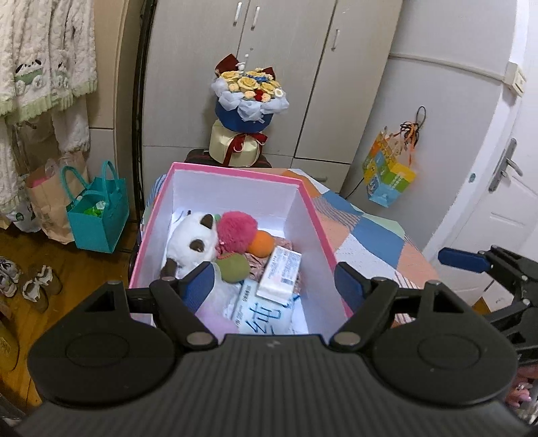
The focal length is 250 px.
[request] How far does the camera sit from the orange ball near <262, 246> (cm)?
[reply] It's 34.6cm away.
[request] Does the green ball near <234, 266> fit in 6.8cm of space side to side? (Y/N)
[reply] Y.
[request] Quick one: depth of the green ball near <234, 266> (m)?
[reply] Roughly 0.315m from the viewpoint.
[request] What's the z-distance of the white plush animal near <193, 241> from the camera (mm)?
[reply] Roughly 299mm.
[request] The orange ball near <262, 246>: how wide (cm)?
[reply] Best guess: 3.1cm.
